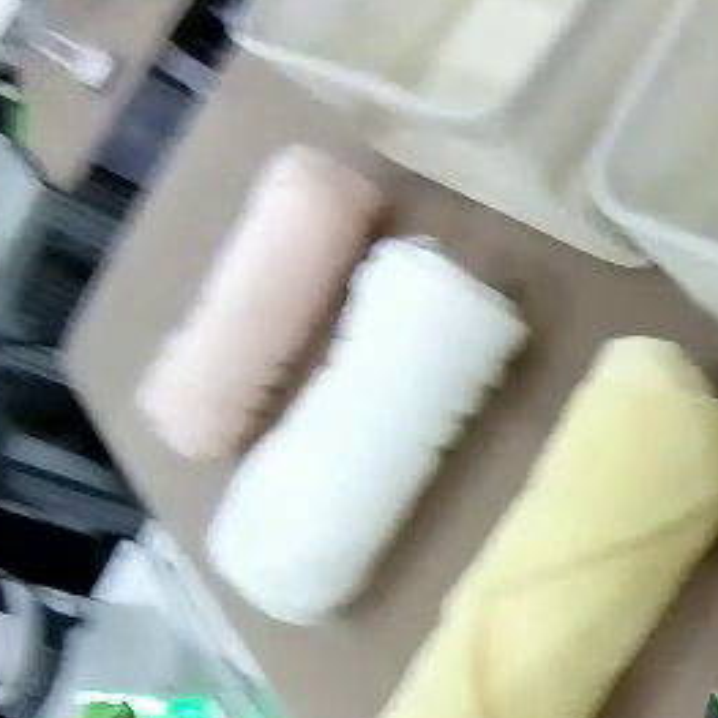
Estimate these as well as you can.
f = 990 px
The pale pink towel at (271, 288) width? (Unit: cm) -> Around 7.6 centimeters across.
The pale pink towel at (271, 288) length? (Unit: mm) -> I'd put the pale pink towel at (271, 288) at 209 millimeters.
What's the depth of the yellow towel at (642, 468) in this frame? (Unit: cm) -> Estimated at 36.8 centimeters.
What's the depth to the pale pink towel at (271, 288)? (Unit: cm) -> Around 59.1 centimeters.
